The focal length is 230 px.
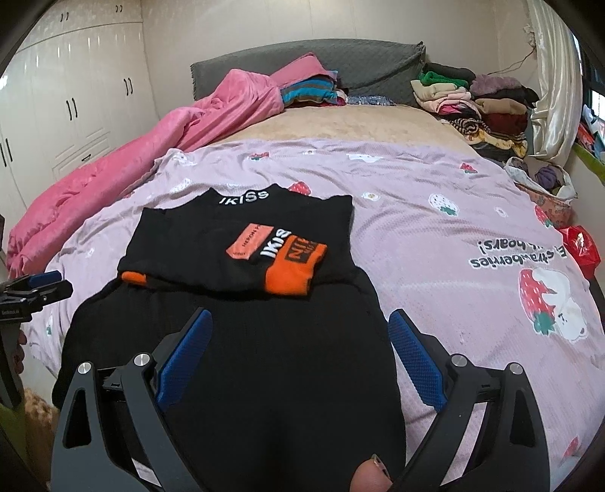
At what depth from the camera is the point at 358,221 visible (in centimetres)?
34.9

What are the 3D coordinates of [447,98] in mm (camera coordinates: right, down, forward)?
(973, -992, 1065)

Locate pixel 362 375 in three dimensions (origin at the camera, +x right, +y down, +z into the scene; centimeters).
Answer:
(5.3, 10.8, 17.2)

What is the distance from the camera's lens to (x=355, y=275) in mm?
261

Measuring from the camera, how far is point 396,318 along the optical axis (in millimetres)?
104

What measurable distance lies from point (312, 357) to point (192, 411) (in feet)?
0.41

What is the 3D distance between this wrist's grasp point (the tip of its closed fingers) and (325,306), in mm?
115

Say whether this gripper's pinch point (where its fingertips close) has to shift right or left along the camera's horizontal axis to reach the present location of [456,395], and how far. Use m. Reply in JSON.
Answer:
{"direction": "right", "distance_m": 0.046}

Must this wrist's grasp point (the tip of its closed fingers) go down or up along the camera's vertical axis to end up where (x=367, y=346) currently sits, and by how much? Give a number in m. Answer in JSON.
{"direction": "down", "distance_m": 0.053}

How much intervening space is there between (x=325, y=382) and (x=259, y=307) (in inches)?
4.30

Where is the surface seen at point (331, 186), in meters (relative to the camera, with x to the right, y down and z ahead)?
(0.060, -0.123, 0.446)

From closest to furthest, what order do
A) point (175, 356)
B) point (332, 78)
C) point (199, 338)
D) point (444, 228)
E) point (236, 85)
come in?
point (175, 356) < point (199, 338) < point (444, 228) < point (236, 85) < point (332, 78)

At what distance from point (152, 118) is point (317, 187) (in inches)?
112.42

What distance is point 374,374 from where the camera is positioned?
170 millimetres

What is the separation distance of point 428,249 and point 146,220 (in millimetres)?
493

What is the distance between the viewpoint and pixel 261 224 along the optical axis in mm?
348

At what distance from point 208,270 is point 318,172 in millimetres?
326

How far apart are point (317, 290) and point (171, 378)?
20.4 cm

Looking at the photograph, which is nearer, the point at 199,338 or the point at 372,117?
the point at 199,338

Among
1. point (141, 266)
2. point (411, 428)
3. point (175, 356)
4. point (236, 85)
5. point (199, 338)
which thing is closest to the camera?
point (175, 356)

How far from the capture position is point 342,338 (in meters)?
0.20

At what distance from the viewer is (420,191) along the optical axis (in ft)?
1.37

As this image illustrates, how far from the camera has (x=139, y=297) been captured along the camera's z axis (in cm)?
26.3

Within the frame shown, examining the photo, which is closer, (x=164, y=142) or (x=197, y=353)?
(x=197, y=353)

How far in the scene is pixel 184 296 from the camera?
0.26m

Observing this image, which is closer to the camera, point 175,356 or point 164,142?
point 175,356

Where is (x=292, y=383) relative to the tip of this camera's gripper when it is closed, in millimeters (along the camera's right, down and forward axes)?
(-9, 80, 46)
